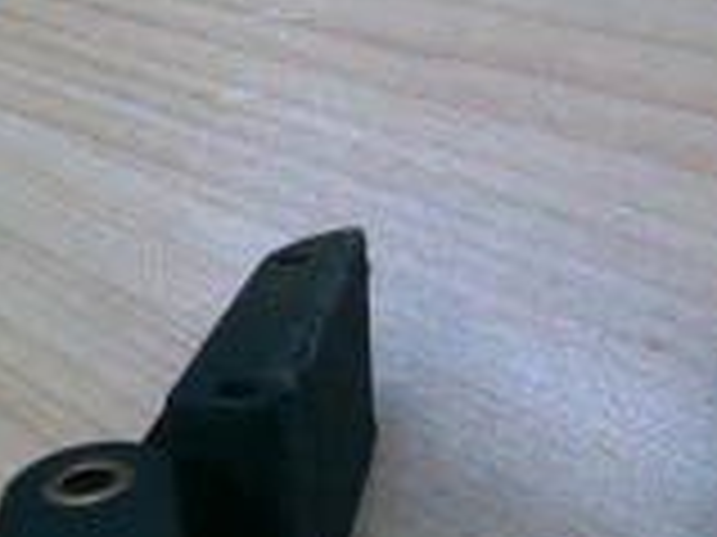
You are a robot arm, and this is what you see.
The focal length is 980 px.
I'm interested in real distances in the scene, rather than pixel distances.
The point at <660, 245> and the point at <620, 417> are 23mm apart.
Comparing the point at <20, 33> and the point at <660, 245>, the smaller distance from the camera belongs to the point at <660, 245>.
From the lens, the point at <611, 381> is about 108mm away.
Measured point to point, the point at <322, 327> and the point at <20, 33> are 90mm apart.
